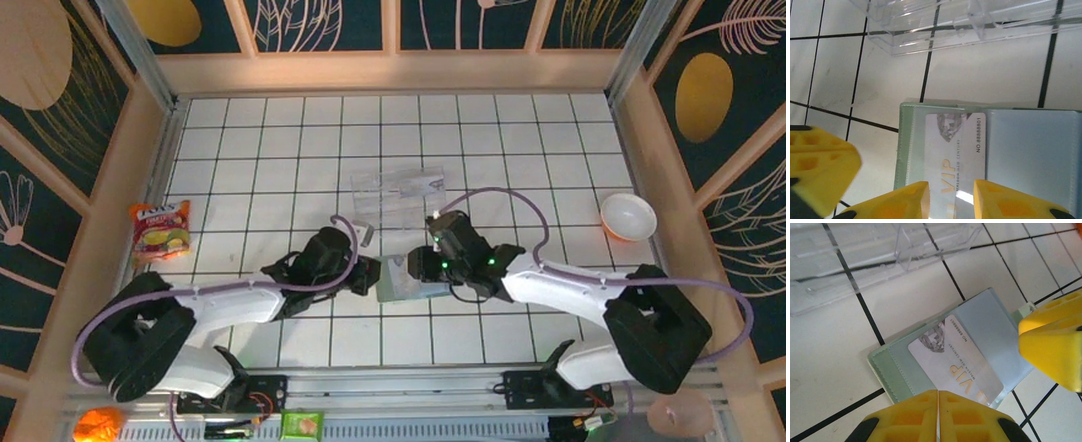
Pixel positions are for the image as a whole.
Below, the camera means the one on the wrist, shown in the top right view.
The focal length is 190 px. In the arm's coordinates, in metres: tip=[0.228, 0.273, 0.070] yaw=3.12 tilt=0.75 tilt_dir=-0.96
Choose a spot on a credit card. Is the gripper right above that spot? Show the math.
Credit card: pixel (955, 147)
Going straight down, the gripper lands at: (984, 175)
Offset right in the image ≈ -0.024 m
Offset up in the image ≈ 0.019 m
Image right, in the arm's axes = (cos(yaw), sin(yaw)) = (cos(3.12), sin(3.12)) = (-1.000, 0.022)
Image up, in the arm's axes = (-sin(yaw), cos(yaw)) = (-0.022, -1.000)
Move = offset right · image right + offset up · image up = -0.024 · (-1.000, 0.022) + 0.019 · (-0.022, -1.000) = (0.024, -0.020) m
New position = tip + move = (0.228, 0.273) + (0.024, -0.020) = (0.252, 0.253) m
Distance to move = √(0.024² + (-0.020)²) = 0.031 m
Lined up (within 0.02 m)? 0.031 ≥ 0.02, so no
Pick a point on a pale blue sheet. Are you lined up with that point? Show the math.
Pale blue sheet: pixel (1030, 156)
Going straight down, the gripper lands at: (984, 175)
Offset right in the image ≈ 0.031 m
Offset up in the image ≈ 0.014 m
Image right, in the arm's axes = (cos(yaw), sin(yaw)) = (cos(3.12), sin(3.12)) = (-1.000, 0.022)
Image up, in the arm's axes = (-sin(yaw), cos(yaw)) = (-0.022, -1.000)
Move = offset right · image right + offset up · image up = 0.031 · (-1.000, 0.022) + 0.014 · (-0.022, -1.000) = (-0.031, -0.013) m
New position = tip + move = (0.228, 0.273) + (-0.031, -0.013) = (0.197, 0.260) m
Distance to move = √((-0.031)² + (-0.013)²) = 0.034 m
Lined up (within 0.02 m)? 0.034 ≥ 0.02, so no
